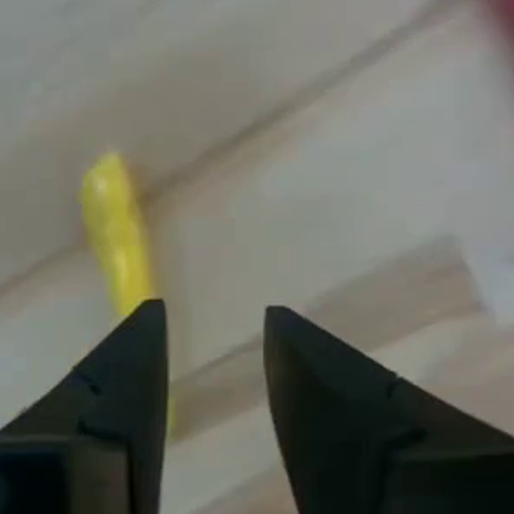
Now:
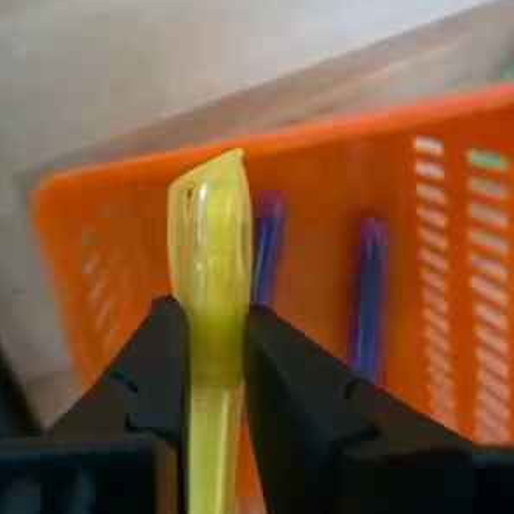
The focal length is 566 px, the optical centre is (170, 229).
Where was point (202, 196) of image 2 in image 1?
moved
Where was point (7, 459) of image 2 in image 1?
on the gripper
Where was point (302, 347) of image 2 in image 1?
on the gripper
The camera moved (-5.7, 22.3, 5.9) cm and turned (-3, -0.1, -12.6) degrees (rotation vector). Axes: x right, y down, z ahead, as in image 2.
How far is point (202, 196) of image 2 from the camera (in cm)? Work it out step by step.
In image 1: it moved, so can't triangulate
Estimated depth ≈ 9.7 cm
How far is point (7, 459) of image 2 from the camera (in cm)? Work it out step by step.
In image 1: it moves with the camera, so can't triangulate
Estimated depth ≈ 3.5 cm
